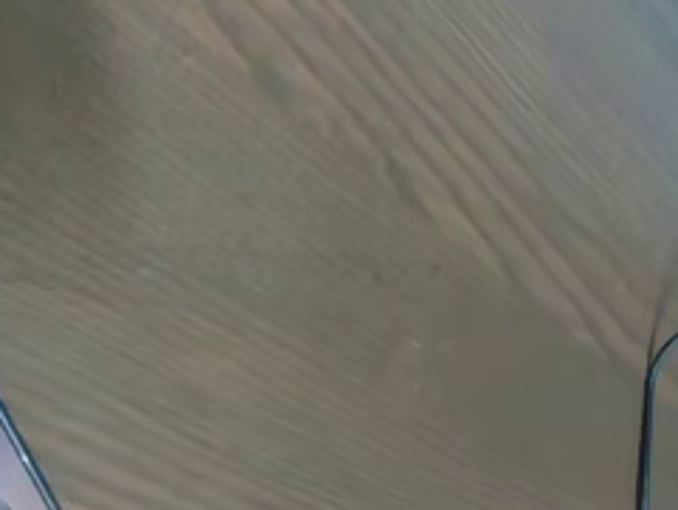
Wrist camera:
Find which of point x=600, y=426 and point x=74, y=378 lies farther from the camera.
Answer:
point x=600, y=426
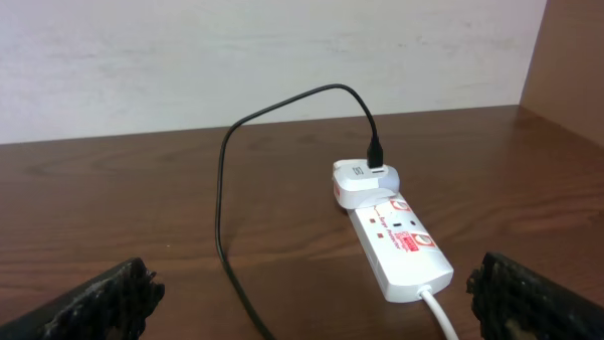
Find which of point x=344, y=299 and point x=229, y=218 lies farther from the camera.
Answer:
point x=229, y=218
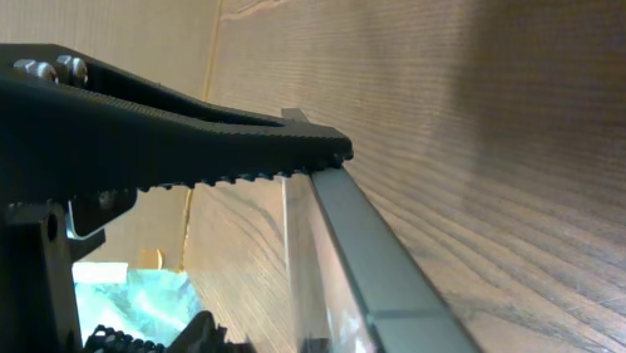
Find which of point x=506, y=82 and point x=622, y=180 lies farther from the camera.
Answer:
point x=506, y=82
